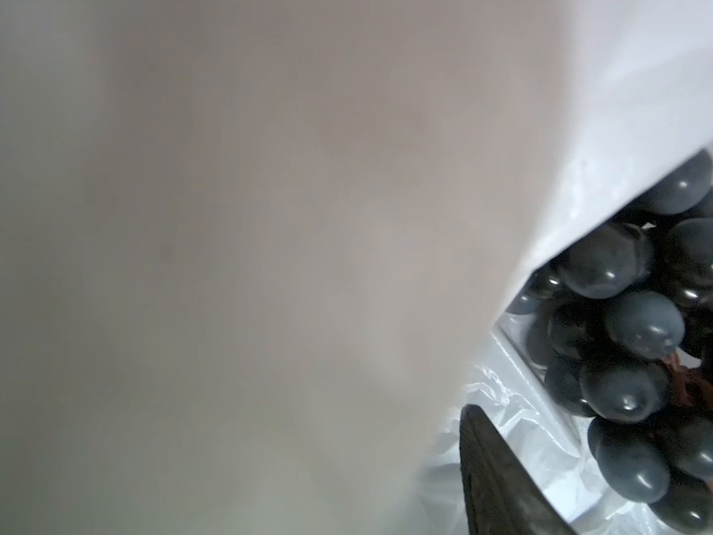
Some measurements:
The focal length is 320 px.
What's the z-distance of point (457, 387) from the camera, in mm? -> 122mm
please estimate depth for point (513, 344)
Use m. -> 0.120m
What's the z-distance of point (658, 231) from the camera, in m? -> 0.086m
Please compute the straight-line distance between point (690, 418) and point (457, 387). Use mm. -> 69mm
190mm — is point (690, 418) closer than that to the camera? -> yep
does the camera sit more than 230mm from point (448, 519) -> nope
